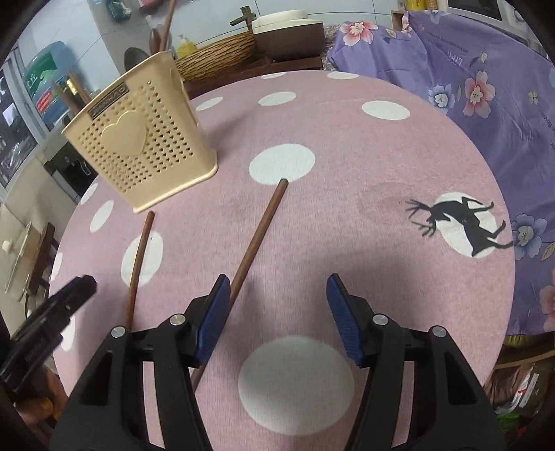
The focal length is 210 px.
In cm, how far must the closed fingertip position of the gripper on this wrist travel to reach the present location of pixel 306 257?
3.1

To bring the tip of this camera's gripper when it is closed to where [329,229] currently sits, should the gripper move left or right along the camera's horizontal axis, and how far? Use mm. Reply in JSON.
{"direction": "right", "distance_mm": 38}

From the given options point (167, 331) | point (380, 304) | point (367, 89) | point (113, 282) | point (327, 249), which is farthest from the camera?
point (367, 89)

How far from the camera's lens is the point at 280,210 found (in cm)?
18.2

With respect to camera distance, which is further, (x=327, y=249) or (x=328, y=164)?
(x=328, y=164)

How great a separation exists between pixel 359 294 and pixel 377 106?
0.883 feet

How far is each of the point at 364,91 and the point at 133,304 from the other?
439mm

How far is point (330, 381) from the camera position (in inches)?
3.84

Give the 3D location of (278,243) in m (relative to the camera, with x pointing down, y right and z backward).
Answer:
(0.015, 0.000, -0.163)

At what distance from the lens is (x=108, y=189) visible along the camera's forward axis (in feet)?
1.076

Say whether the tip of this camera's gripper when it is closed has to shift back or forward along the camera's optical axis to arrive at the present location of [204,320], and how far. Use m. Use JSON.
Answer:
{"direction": "back", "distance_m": 0.051}

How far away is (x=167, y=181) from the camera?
0.737ft

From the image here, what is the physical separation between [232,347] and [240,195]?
0.452ft

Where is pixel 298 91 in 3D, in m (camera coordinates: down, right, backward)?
(-0.245, 0.038, -0.341)

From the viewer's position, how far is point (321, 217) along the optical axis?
16.8 centimetres

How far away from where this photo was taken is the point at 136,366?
5.5 centimetres

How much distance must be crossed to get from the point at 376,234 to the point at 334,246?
1.32 inches

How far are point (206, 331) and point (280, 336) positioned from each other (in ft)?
0.203

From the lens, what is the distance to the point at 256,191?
203 mm

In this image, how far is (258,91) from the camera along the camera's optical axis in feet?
1.278

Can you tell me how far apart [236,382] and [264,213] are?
0.444 ft

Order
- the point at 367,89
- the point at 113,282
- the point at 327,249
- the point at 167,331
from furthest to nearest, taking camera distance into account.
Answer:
the point at 367,89 → the point at 113,282 → the point at 327,249 → the point at 167,331

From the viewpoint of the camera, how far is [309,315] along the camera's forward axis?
0.126 m

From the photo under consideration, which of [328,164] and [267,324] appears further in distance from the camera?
[328,164]

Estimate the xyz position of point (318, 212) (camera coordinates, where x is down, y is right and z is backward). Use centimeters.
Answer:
(-0.9, 3.3, -17.1)

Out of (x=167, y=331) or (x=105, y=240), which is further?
(x=105, y=240)

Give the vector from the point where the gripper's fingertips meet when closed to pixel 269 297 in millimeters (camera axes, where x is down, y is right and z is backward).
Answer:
(14, -7, -10)
